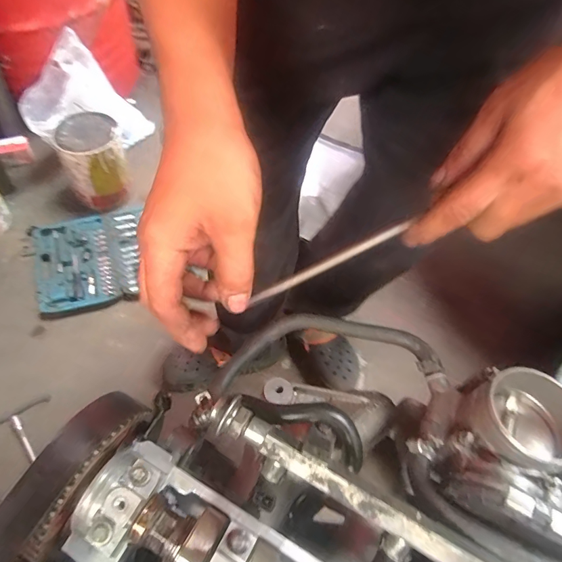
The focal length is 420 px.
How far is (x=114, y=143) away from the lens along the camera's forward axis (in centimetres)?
104.1

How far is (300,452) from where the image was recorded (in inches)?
11.10

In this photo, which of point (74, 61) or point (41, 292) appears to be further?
point (74, 61)

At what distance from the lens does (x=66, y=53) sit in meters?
1.09

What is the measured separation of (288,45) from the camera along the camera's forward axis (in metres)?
0.43

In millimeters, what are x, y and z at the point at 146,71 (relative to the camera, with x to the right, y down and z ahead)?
(-499, -756, 1531)

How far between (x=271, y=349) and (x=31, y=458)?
1.752 feet

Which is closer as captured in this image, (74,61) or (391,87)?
(391,87)

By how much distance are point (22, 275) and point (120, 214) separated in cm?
31.0

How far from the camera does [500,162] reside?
0.28 meters

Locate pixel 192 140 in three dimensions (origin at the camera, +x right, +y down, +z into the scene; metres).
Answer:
(-0.052, -0.079, 0.239)

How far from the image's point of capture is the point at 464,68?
0.46m

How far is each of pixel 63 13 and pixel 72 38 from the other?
96mm

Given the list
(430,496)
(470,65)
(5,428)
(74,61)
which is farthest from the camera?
(74,61)

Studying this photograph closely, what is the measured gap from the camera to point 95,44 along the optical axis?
125.9cm

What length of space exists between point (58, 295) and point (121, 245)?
200 mm

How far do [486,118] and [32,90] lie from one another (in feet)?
3.85

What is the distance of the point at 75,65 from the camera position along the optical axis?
1120 millimetres

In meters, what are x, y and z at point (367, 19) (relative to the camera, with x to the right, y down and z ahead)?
(0.079, -0.251, 0.441)

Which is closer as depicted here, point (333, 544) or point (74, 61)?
point (333, 544)

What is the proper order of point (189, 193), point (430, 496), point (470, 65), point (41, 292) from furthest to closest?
1. point (41, 292)
2. point (470, 65)
3. point (430, 496)
4. point (189, 193)

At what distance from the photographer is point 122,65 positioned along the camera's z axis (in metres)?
1.40

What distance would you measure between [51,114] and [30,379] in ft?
2.40
